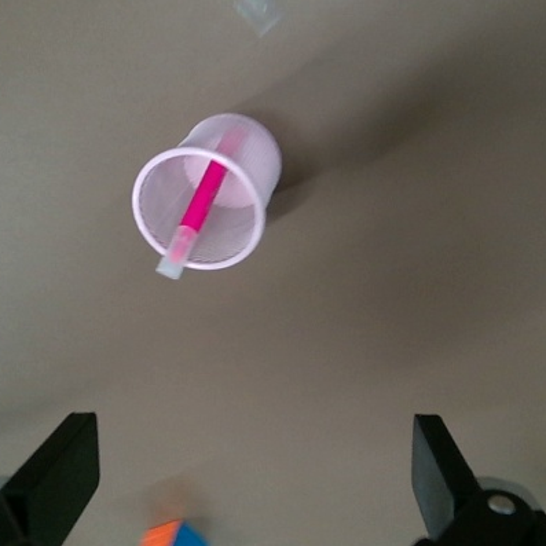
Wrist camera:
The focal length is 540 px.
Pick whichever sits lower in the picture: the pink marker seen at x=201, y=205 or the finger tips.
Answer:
In the picture, the finger tips appear lower than the pink marker seen at x=201, y=205.
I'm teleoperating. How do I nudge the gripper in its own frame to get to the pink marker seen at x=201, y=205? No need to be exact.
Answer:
Move the gripper 5 cm left, 6 cm up and 18 cm forward.
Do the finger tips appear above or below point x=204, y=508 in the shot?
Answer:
In the shot, the finger tips are above point x=204, y=508.
